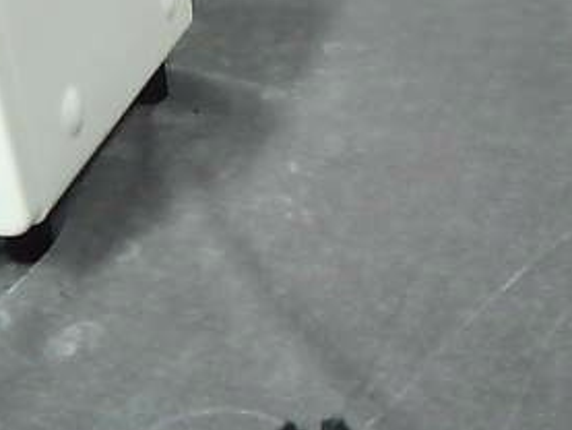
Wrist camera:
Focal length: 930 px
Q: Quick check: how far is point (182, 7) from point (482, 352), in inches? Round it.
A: 10 inches
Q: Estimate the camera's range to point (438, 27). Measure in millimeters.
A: 555 millimeters.
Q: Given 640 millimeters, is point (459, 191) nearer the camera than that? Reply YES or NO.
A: YES
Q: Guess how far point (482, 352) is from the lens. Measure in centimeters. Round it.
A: Point (482, 352) sits about 32 centimeters away.
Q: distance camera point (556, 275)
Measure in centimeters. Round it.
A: The depth is 35 centimeters.
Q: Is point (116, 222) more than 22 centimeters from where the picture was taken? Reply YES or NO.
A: YES
